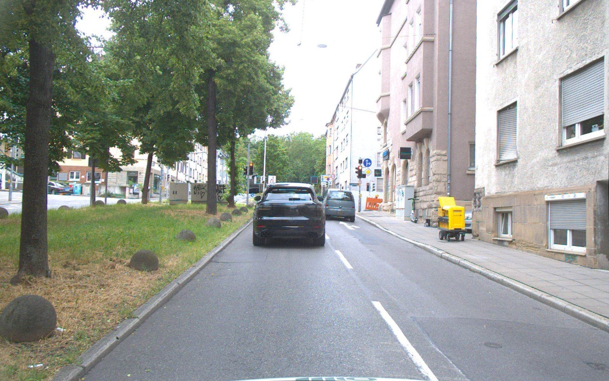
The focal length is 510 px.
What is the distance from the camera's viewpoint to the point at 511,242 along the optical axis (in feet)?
50.4

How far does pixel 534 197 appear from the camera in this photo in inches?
546

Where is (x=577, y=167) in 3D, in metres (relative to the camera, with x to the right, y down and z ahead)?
(6.26, -0.45, 11.96)

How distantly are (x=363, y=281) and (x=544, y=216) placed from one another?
275 inches

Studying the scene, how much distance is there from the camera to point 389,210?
113ft

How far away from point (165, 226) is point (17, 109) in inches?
190

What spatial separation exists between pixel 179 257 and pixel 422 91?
17.3m

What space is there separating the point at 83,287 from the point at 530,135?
12251 millimetres

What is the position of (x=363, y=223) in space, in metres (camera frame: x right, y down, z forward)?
(2.72, 1.72, 25.80)

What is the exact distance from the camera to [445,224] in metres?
18.2

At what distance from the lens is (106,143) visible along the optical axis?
21728 millimetres

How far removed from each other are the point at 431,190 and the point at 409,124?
4.55m

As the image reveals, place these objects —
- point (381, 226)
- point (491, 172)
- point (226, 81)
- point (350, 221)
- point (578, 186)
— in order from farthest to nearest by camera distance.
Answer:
point (350, 221), point (381, 226), point (226, 81), point (491, 172), point (578, 186)

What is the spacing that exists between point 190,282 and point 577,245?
29.4 ft

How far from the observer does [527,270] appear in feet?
35.0

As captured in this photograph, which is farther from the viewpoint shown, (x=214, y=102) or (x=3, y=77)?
(x=214, y=102)

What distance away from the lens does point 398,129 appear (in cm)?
3249

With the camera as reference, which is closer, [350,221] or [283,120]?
[350,221]

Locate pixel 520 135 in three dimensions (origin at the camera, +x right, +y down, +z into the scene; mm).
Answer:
(6208, -1449, 15042)

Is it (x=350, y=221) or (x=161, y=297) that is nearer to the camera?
(x=161, y=297)

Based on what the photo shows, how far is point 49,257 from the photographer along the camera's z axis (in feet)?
27.3

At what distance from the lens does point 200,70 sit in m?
10.2

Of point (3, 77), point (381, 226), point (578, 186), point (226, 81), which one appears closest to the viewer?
point (3, 77)
